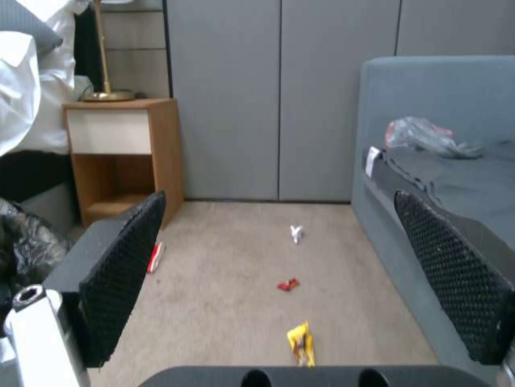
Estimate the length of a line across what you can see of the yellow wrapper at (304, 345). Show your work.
Physical size ≈ 5.6 cm
Edges: (292, 349), (312, 343)
Size in the image = √((312 - 292)² + (349 - 343)²) = 21 px
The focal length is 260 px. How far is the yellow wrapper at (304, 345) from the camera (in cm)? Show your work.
Distance from the camera = focal length × physical size / size in the image = 260 × 5.6 / 21 = 69.3 cm
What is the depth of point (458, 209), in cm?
53.2
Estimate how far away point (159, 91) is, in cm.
142.6
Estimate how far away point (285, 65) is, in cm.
134.2
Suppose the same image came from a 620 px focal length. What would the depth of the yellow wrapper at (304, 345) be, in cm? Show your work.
Distance from the camera = focal length × physical size / size in the image = 620 × 5.6 / 21 = 165.3 cm
